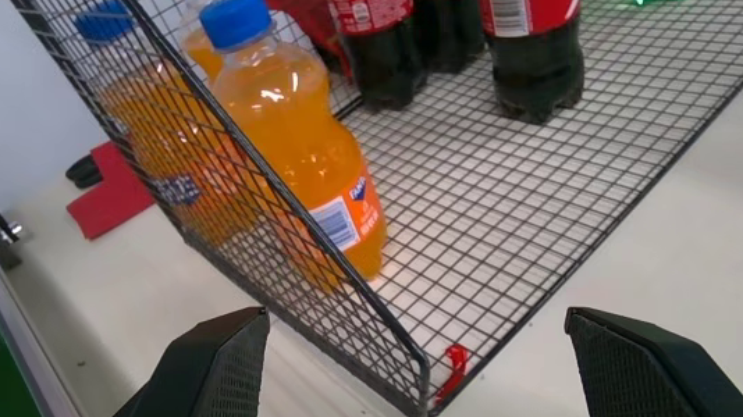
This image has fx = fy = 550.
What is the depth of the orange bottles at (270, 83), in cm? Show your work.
Actual size ~ 14.3 cm
Endpoints: (208, 6), (386, 227)
Size in pixels = sqrt((386 - 208)**2 + (227 - 6)**2) = 284 px
Distance = focal length * actual size / size in pixels = 550 * 14.3 / 284 = 27.7 cm
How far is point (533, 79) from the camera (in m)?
0.35
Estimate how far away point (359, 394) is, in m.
0.27
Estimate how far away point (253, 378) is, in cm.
9.5
